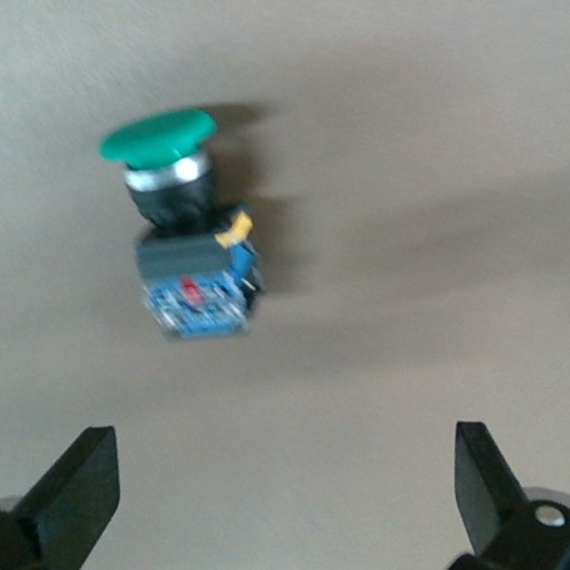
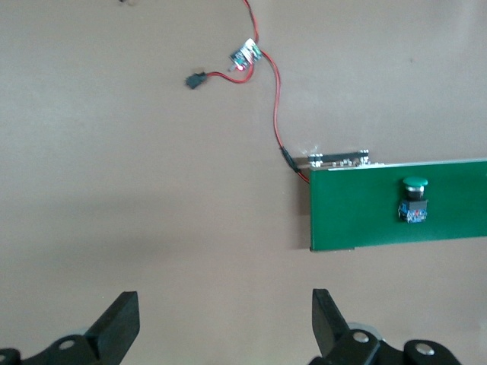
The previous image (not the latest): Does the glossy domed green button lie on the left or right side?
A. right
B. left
B
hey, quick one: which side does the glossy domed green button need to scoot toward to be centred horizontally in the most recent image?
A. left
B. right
A
